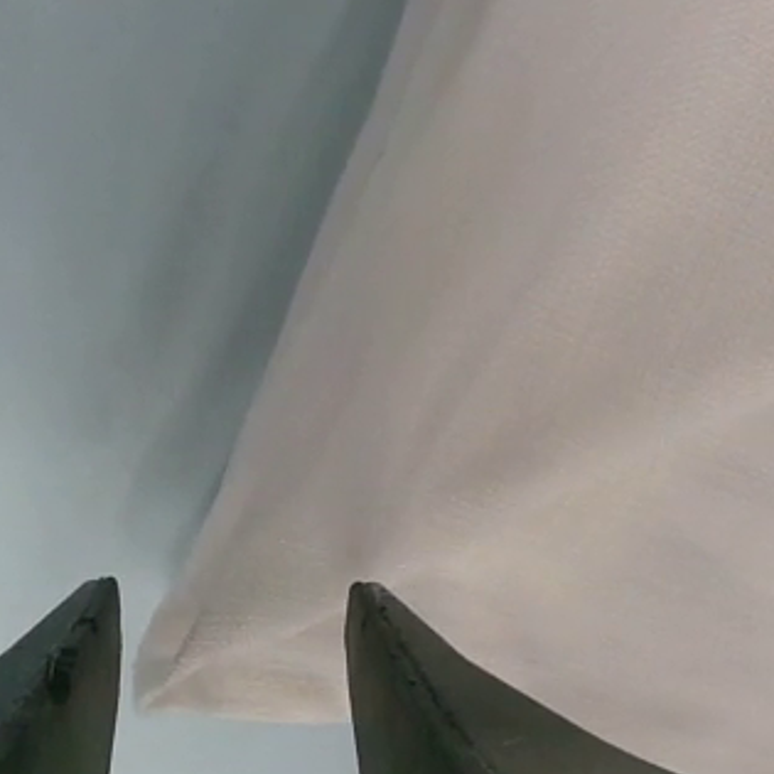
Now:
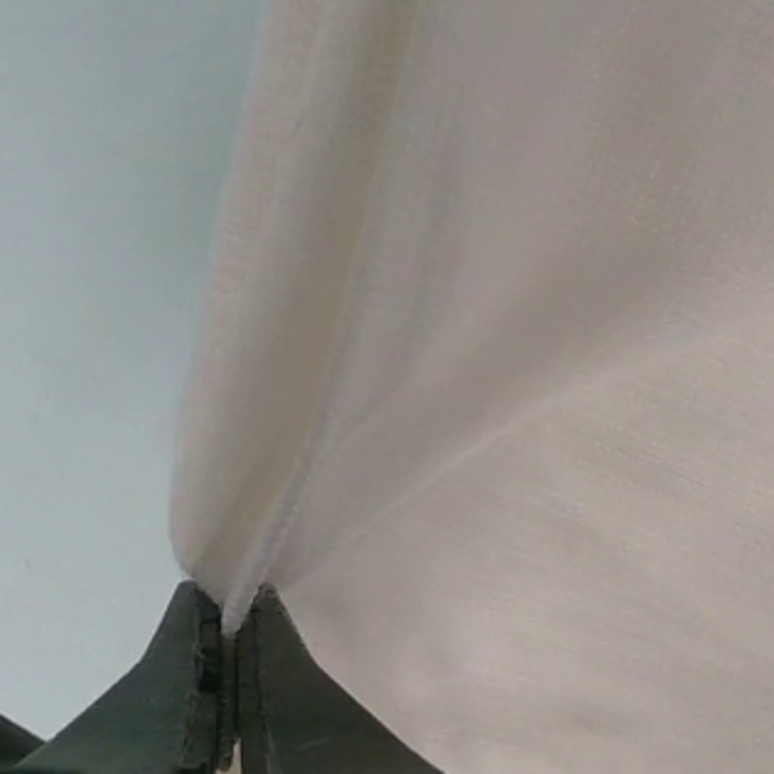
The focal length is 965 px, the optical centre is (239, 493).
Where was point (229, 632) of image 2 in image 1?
on the gripper
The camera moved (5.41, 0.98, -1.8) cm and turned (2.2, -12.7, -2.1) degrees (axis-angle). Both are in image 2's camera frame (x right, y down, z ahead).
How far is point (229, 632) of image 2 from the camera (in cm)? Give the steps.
In image 1: it moves with the camera, so can't triangulate
Depth by eye ≈ 11.9 cm
